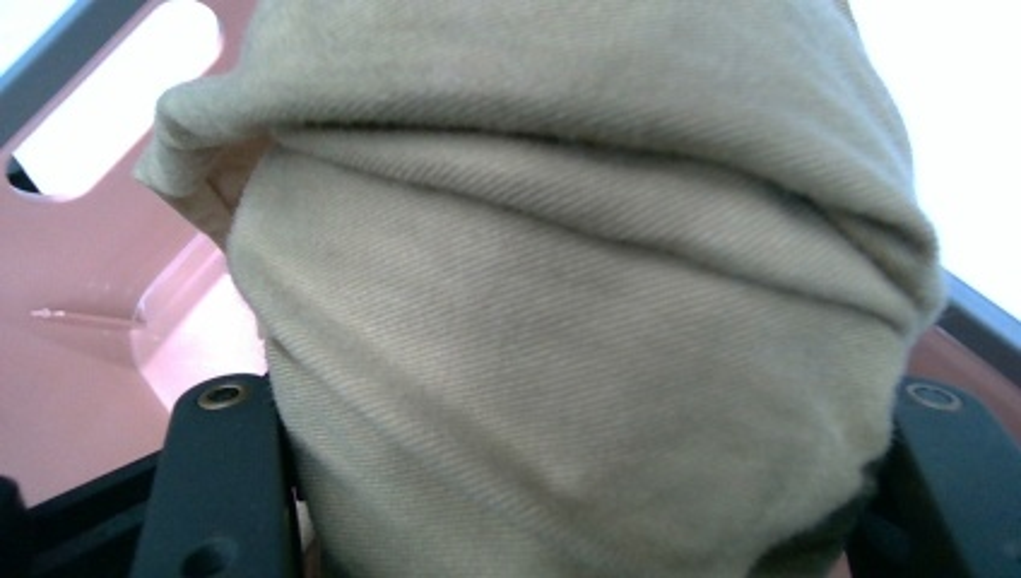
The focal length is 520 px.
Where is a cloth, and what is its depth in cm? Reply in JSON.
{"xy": [579, 362], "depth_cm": 5.6}
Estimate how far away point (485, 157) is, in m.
0.054
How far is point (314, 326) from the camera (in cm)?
6.4
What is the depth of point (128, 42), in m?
0.155
